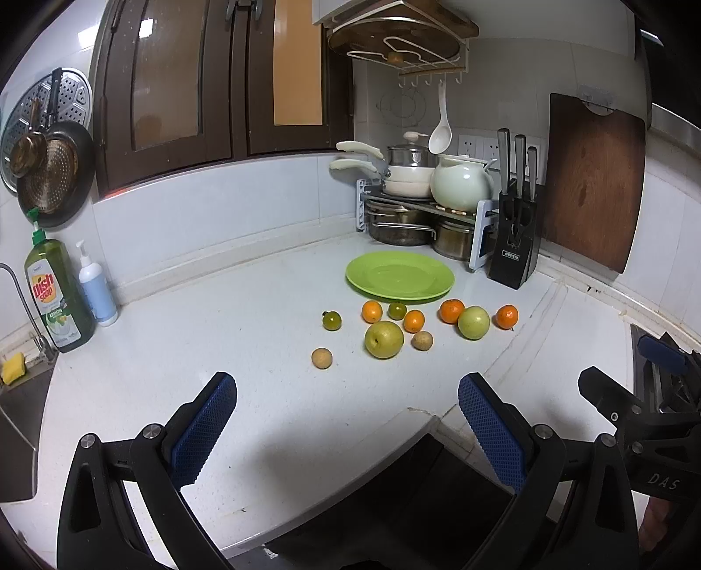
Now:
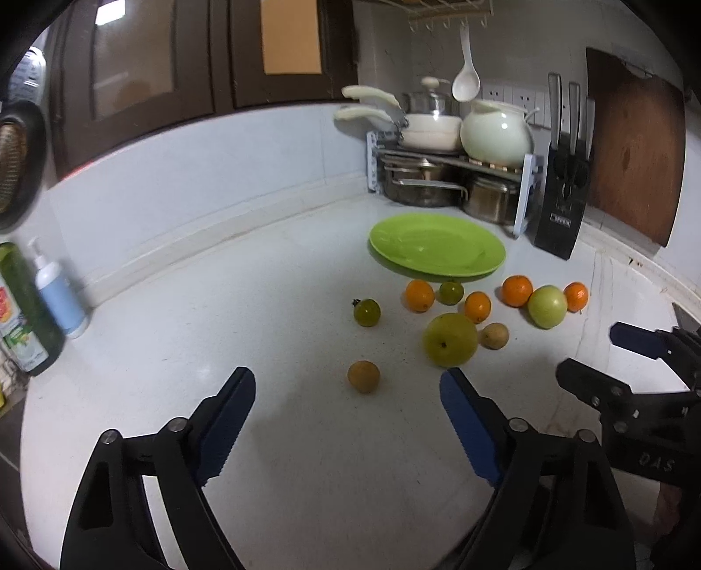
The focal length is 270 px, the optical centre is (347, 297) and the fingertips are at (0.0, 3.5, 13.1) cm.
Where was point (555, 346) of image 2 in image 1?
[478, 352]
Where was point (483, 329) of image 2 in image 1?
[414, 335]
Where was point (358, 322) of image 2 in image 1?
[324, 326]
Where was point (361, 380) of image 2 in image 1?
[320, 361]
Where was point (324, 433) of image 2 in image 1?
[292, 391]
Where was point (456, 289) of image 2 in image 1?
[400, 308]
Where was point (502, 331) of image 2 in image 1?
[426, 337]
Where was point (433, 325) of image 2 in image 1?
[371, 328]
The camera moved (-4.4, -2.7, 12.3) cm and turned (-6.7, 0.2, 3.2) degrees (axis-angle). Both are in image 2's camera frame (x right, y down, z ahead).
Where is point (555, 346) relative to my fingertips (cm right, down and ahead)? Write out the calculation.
Match in image 1: (478, 352)
Lens distortion: too large to triangulate
Depth by eye ~ 23.2 cm
Right of the camera ~ 23.3 cm
Down from the camera ~ 5.5 cm
From the fingertips = (right, down, depth) - fingertips = (23.3, 5.5, 23.2) - (0.0, 3.5, 13.1) = (23.3, 2.0, 10.1) cm
Is that point where the fingertips would close? no
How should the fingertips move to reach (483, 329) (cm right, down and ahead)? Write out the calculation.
Match in image 1: (414, 335)
Lens distortion: too large to triangulate
Depth by eye ~ 24.5 cm
Right of the camera ~ 13.7 cm
Down from the camera ~ 3.2 cm
From the fingertips = (right, down, depth) - fingertips = (13.7, 3.2, 24.5) - (0.0, 3.5, 13.1) = (13.7, -0.3, 11.4) cm
Is that point where the fingertips would close? no
